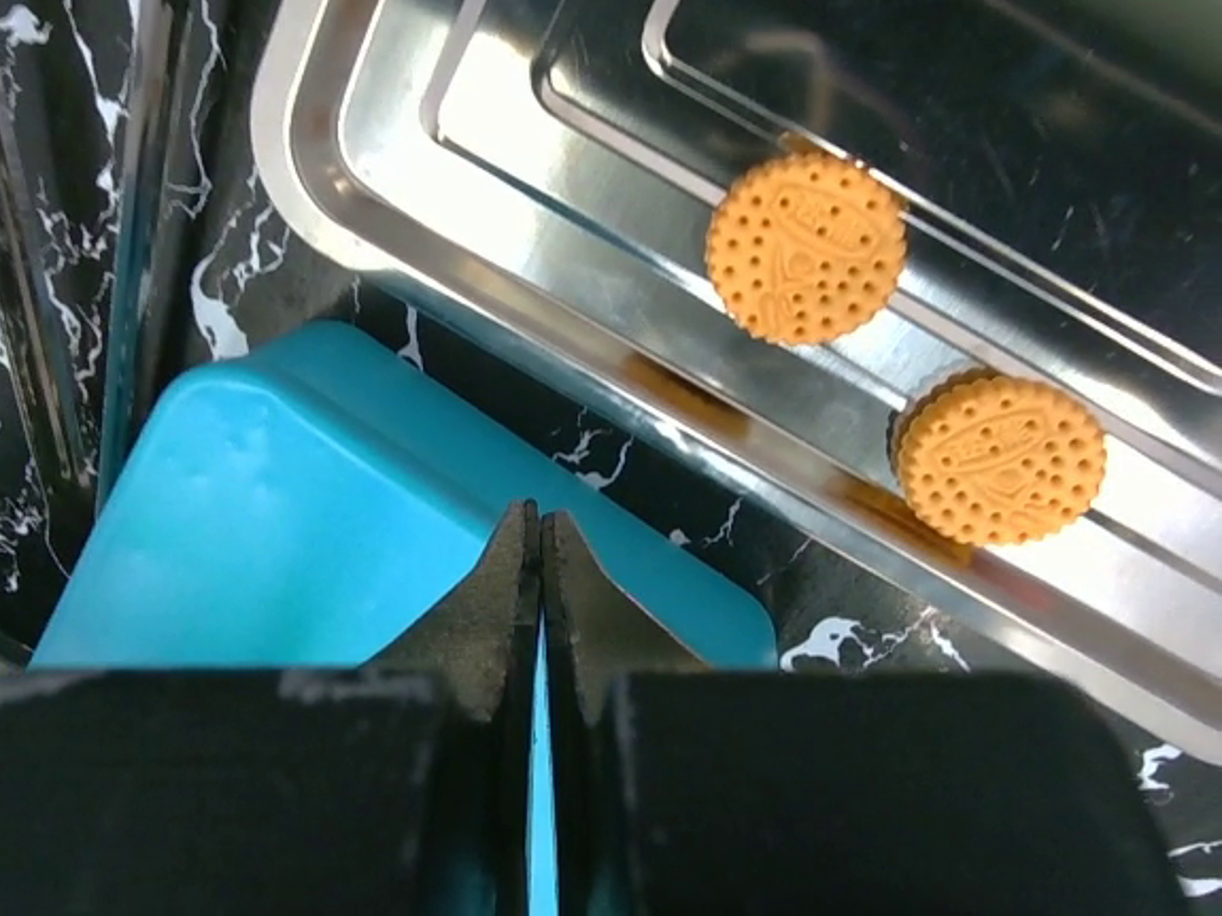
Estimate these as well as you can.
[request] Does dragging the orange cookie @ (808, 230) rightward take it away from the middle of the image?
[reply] Yes
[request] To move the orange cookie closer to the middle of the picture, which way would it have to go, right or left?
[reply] Left
